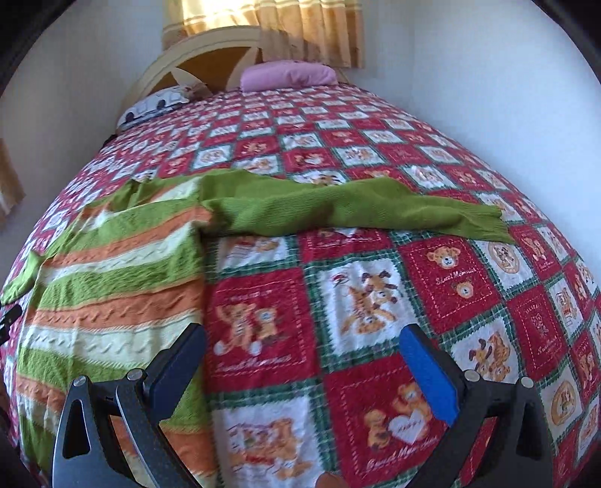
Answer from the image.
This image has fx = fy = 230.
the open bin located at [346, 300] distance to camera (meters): No open bin in view.
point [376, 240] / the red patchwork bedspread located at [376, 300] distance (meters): 0.068
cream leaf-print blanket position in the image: Not in frame.
